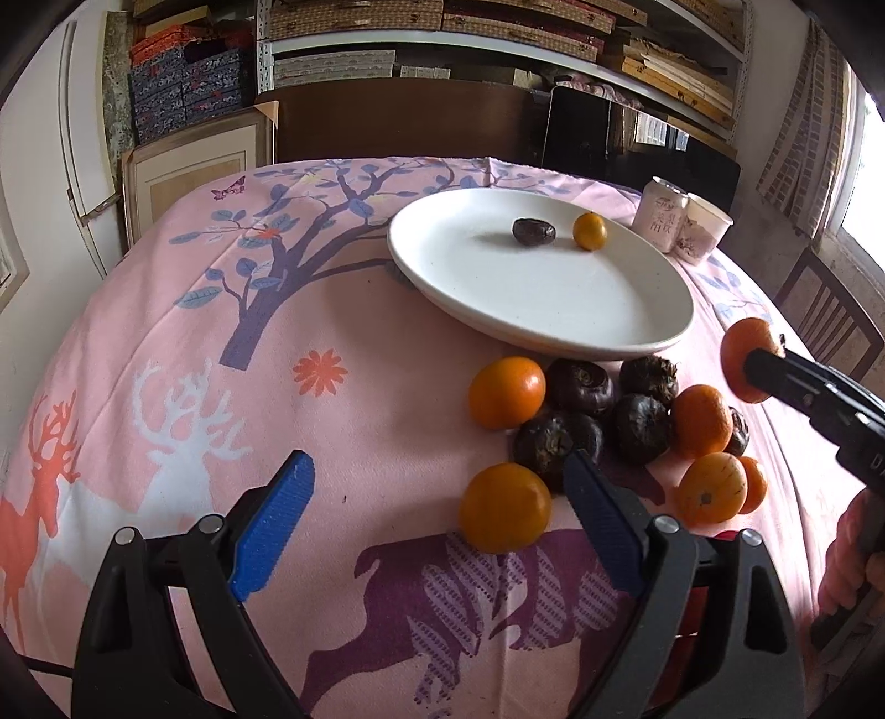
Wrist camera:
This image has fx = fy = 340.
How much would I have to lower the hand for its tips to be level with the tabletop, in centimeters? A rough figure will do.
3 centimeters

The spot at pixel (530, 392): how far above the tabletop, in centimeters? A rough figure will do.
3 centimeters

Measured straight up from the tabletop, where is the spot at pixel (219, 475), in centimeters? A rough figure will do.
0 centimeters

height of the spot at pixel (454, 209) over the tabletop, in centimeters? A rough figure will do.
2 centimeters

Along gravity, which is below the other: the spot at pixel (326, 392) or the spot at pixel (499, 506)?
The spot at pixel (326, 392)

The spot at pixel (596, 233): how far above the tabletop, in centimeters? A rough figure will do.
3 centimeters

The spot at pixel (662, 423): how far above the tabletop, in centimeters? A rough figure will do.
2 centimeters

